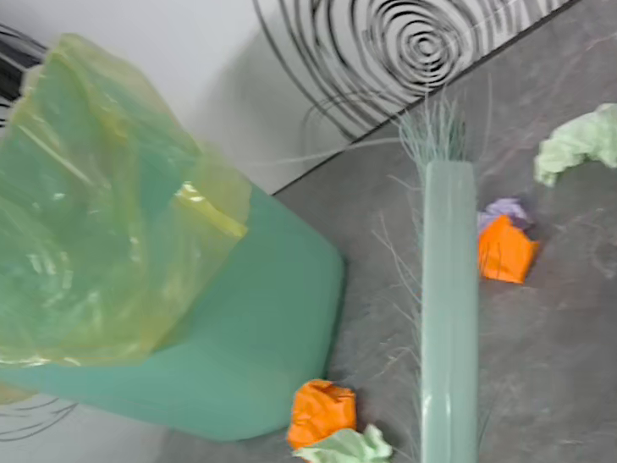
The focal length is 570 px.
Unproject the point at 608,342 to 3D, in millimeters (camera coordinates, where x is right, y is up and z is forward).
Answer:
(159, -54, 271)

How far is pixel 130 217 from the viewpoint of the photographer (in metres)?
0.418

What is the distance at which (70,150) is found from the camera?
0.413 metres

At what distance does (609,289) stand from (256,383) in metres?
0.281

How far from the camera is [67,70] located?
0.438 m

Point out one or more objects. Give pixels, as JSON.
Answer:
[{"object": "brush", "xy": [450, 355]}]

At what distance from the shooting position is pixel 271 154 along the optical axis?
0.835 metres

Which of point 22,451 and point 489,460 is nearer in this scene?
point 489,460

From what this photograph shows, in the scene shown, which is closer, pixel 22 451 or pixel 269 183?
pixel 22 451

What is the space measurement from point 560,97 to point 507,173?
63 millimetres

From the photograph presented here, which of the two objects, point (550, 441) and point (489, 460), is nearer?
point (550, 441)

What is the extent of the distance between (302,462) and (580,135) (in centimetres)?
31.5

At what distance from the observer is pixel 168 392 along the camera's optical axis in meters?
0.457

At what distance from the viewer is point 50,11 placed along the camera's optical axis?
2.551ft

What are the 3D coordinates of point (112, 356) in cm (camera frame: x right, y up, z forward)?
(-12.1, -8.0, 40.2)

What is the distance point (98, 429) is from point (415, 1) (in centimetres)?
60.1

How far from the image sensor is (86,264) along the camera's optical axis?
39.9 cm

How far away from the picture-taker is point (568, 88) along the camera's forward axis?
1.321 ft
